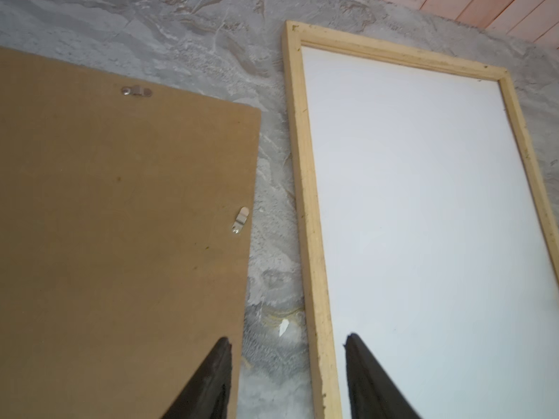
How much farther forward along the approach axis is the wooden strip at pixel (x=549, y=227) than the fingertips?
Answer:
Around 8.0 inches
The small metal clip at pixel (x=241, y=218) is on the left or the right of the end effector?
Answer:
Left
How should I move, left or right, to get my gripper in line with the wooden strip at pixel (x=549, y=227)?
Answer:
Right
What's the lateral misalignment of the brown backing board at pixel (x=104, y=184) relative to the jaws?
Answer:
Left by 5.5 inches
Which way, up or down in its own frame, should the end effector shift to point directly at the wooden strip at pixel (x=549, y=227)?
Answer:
Down
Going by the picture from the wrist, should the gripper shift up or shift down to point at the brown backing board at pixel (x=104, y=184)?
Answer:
Up
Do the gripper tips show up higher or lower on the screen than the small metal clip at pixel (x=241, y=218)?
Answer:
Lower
